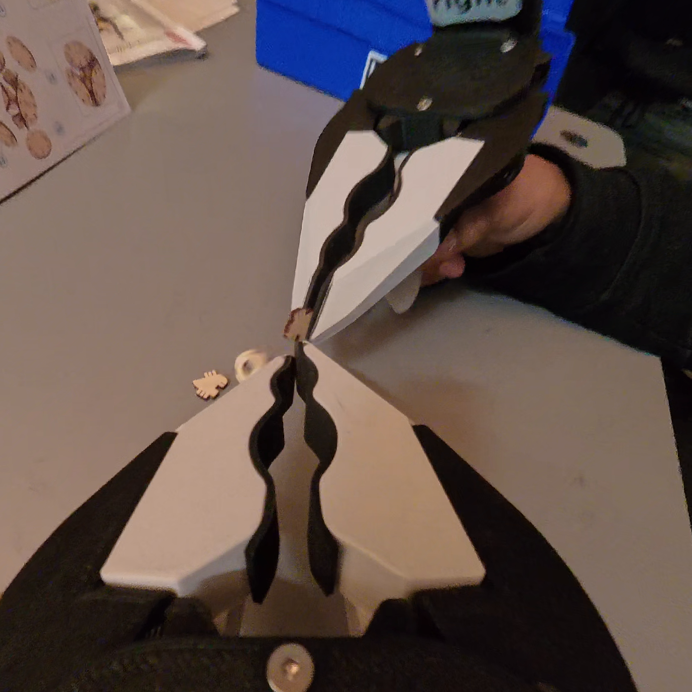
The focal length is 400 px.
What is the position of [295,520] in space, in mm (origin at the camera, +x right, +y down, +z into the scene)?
(-24, 79, 171)

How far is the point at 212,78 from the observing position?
0.41 m

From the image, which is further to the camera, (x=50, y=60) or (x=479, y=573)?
(x=50, y=60)

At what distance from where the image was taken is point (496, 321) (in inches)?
11.77

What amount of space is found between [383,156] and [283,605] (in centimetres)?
19.2

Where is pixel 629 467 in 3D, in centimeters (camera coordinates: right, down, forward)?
(16.0, 7.3, 24.8)

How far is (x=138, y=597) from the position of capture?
0.05 metres

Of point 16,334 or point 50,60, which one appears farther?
point 50,60

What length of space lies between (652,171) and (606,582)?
0.26 meters

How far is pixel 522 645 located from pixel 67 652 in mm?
63

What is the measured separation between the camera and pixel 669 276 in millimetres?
298

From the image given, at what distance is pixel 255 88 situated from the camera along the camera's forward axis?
419 millimetres

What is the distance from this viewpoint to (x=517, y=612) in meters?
0.06

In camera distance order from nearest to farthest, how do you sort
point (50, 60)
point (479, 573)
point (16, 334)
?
point (479, 573) < point (16, 334) < point (50, 60)

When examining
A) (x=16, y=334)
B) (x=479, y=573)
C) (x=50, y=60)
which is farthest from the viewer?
(x=50, y=60)

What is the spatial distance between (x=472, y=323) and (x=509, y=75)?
0.14 metres

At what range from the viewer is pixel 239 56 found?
0.45 meters

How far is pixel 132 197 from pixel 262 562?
28.3cm

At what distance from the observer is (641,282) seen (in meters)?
0.30

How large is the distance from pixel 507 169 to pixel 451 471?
0.433 feet

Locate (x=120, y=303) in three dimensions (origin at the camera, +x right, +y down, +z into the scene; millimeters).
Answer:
(-128, -22, 217)

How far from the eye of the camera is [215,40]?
46.4 cm

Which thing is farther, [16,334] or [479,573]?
[16,334]
